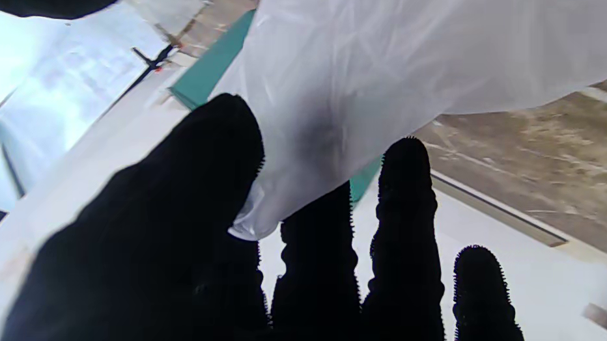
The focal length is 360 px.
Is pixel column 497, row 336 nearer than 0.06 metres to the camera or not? no
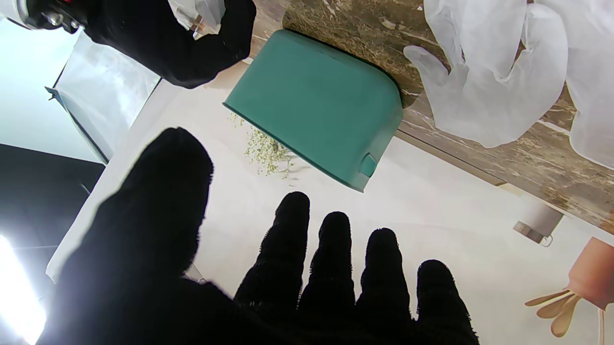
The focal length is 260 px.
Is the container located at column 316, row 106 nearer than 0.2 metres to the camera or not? no
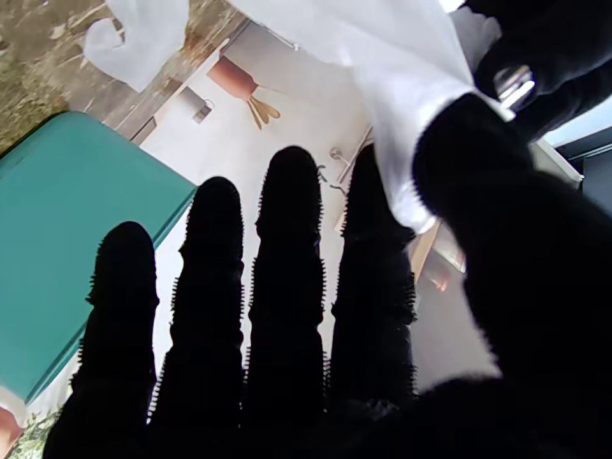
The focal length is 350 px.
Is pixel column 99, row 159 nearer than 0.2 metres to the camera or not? no
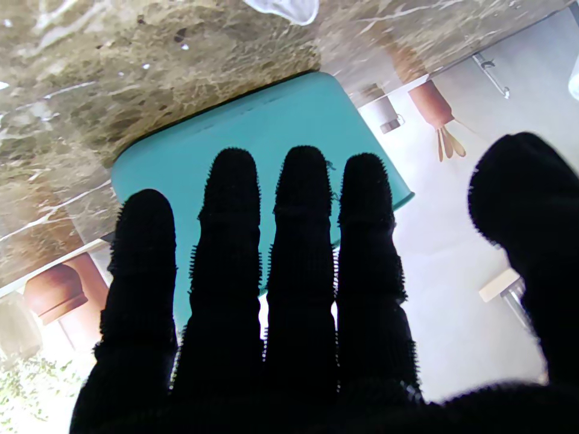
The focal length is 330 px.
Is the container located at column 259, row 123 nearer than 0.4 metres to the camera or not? yes
